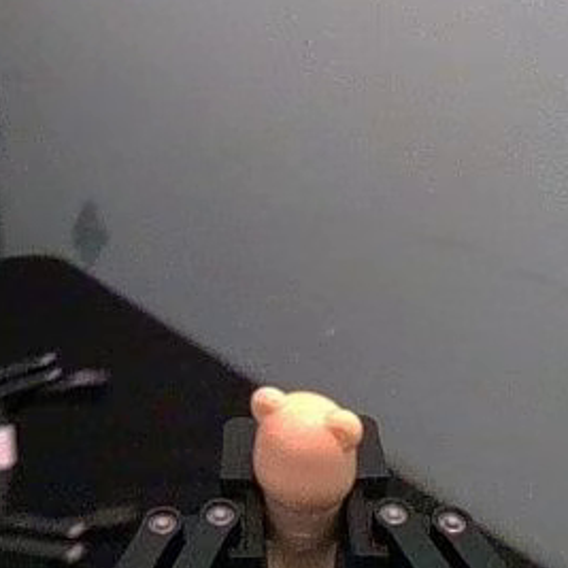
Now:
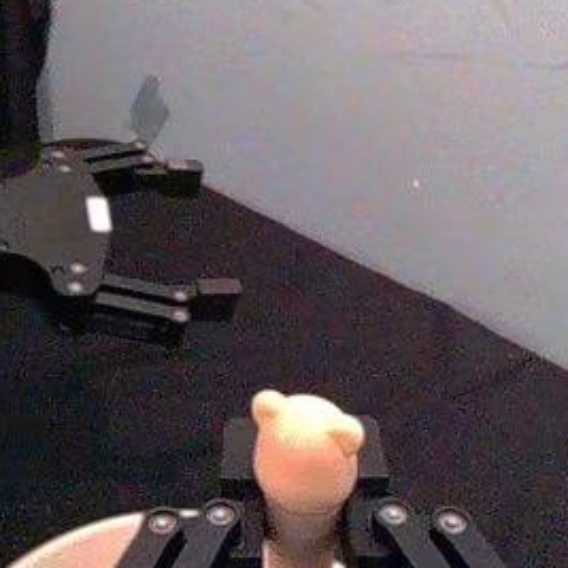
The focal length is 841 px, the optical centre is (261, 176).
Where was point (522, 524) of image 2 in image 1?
out of view
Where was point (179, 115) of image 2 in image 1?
[118, 240]
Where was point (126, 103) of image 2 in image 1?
[70, 219]
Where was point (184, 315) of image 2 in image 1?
[78, 554]
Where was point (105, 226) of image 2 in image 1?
[5, 462]
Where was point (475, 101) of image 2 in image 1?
[381, 262]
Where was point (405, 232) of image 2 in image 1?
[325, 375]
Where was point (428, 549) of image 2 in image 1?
on the gripper
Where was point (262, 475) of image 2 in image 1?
on the gripper
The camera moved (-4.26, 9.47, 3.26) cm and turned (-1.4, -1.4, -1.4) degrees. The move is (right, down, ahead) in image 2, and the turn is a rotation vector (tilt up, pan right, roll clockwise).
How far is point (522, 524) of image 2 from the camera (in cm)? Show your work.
Same point in image 1: out of view, so can't triangulate
Depth by eye ~ 38.0 cm
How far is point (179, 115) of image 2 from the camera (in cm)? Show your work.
Same point in image 1: (118, 240)
Lens distortion: small
Without the rotation = (118, 240) rotated by (1.4, 1.4, 1.4) degrees = (138, 216)
Disparity in y = 216 - 115 = 101 px
Pixels from centre = 216 - 176 = 40 px
Depth = (focal length * move down - pixels from centre * move ahead) / disparity = (841 * 9.47 - 40 * 3.26) / 101 = (7964.27 - 130.4) / 101 = 7833.87 / 101 = 77.6 cm
